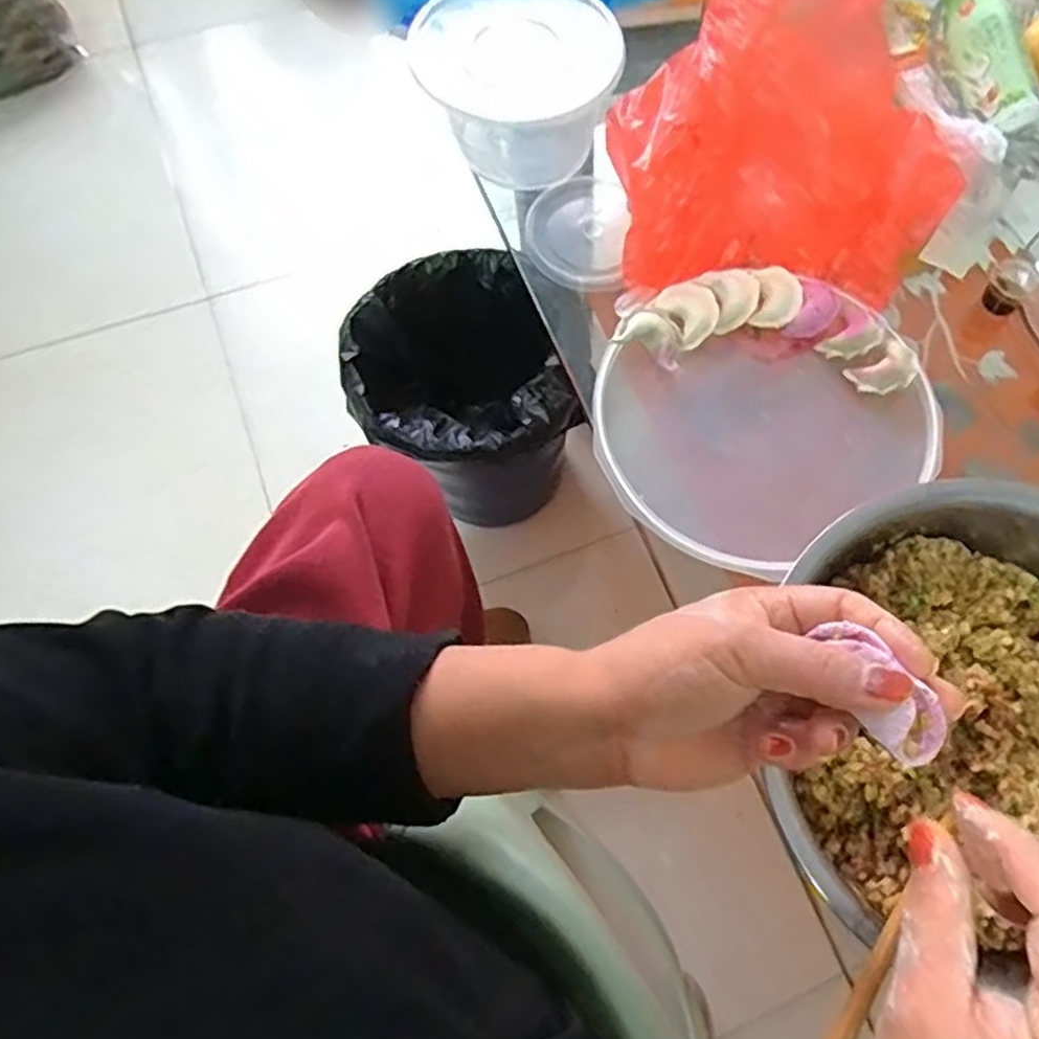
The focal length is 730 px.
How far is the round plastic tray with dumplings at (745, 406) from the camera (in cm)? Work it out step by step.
Endpoints: (591, 420), (943, 420)
Physical size ≈ 27.8 cm
Size in pixels = 943 - 591 = 352 px
Depth = focal length * physical size / size in pixels = 730 * 27.8 / 352 = 57.7 cm
